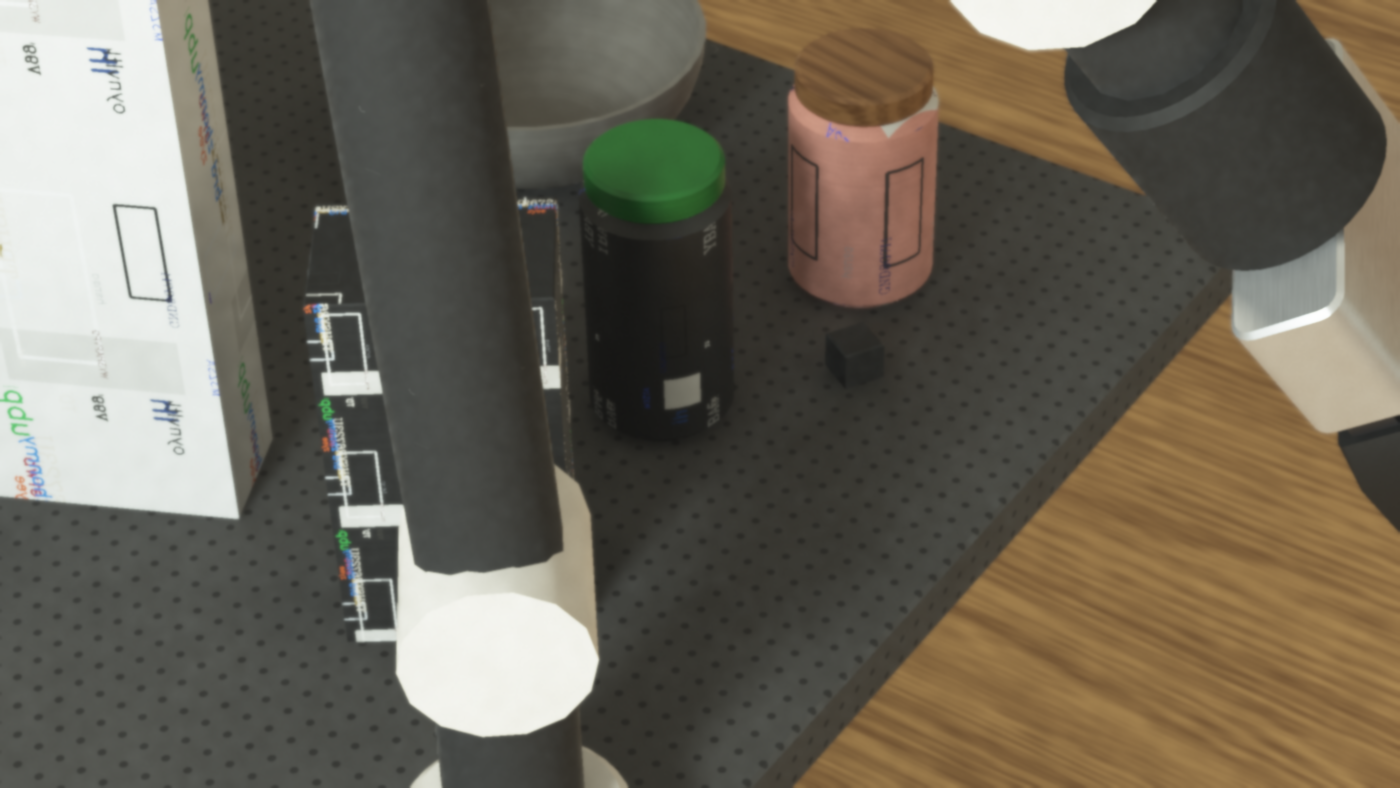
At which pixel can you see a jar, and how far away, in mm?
(862, 167), 1315 mm

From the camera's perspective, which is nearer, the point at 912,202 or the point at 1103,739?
the point at 912,202

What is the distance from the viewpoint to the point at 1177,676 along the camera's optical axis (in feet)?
8.119

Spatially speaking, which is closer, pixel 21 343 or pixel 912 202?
pixel 21 343

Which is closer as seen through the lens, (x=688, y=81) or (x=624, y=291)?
(x=624, y=291)

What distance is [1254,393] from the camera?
276.3 centimetres

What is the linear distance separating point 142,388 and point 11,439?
0.073 meters

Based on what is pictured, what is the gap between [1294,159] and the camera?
2.791ft

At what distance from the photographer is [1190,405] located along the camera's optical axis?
9.025ft

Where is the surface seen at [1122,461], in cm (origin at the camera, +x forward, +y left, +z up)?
(269.1, -39.0, -6.2)

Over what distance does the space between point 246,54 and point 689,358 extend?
406 millimetres

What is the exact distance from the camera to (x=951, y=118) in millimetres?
3128

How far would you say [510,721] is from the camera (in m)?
1.001

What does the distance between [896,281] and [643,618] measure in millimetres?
237

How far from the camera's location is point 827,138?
4.299 feet

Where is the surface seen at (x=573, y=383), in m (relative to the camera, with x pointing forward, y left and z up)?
(1.334, 0.058, 0.005)

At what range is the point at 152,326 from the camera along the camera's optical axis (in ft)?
3.946

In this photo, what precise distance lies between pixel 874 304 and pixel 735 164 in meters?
0.140
